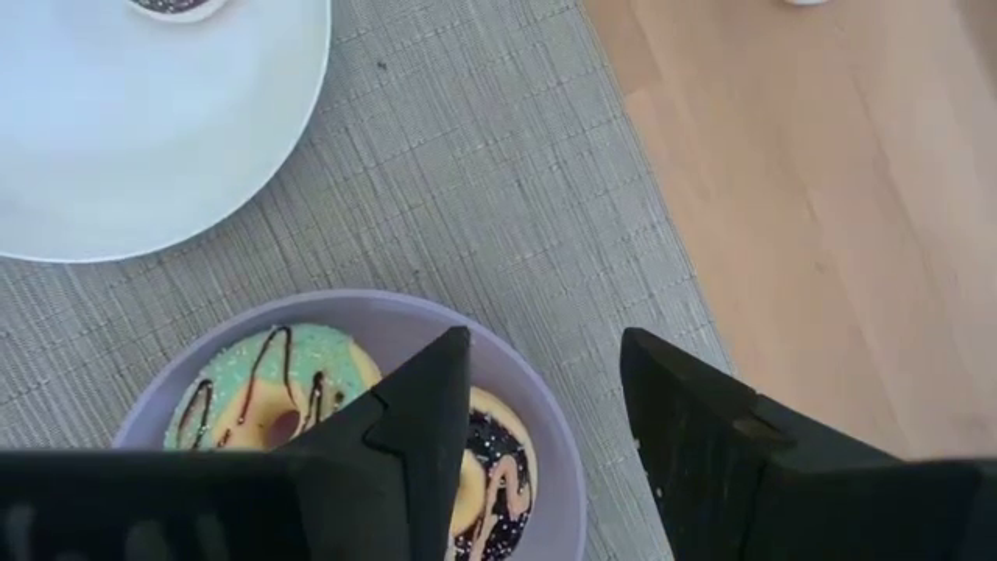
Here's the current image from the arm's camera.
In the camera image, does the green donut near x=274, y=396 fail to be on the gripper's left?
no
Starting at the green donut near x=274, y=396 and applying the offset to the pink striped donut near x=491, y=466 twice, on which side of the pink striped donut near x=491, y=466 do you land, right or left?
right
